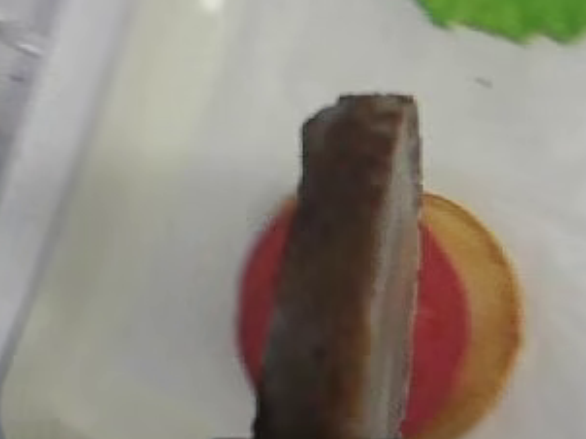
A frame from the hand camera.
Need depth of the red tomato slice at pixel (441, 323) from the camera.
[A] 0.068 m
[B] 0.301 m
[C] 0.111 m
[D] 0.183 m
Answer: B
